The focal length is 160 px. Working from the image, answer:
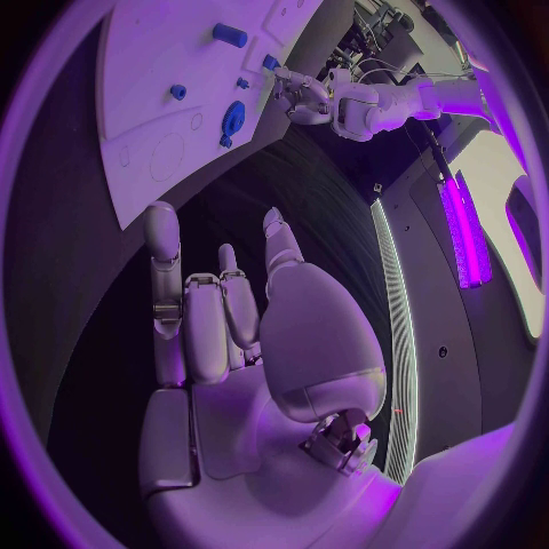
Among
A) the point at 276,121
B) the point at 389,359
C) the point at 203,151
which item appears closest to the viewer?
the point at 203,151

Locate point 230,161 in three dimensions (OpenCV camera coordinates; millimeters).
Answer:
(-118, -265, 401)

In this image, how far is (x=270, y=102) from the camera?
0.343 metres

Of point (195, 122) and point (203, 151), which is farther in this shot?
point (203, 151)

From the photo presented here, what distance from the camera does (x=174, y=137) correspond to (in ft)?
0.518

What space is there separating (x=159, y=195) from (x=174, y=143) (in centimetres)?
7.3

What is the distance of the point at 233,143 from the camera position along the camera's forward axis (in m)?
0.331

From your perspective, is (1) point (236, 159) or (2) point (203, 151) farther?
(1) point (236, 159)

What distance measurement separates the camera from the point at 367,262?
165.7 cm

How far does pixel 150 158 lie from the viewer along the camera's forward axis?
14.1cm

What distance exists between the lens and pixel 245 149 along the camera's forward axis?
1.438ft

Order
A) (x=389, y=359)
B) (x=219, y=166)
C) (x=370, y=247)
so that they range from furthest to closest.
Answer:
1. (x=370, y=247)
2. (x=389, y=359)
3. (x=219, y=166)

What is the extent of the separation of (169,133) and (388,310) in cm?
228.1

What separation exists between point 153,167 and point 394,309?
2.353 meters

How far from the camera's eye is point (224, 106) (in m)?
0.203

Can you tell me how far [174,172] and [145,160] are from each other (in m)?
0.072

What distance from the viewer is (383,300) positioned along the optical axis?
1622mm

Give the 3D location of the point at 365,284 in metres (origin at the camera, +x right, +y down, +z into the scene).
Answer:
(0.991, 0.085, 1.431)

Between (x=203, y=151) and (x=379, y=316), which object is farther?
(x=379, y=316)

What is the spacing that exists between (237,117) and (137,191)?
0.690 feet

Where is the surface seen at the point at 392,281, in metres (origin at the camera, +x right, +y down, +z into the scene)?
(1.771, 0.091, 1.817)

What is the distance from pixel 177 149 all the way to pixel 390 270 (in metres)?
2.636

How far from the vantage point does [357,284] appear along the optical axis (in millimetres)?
1329
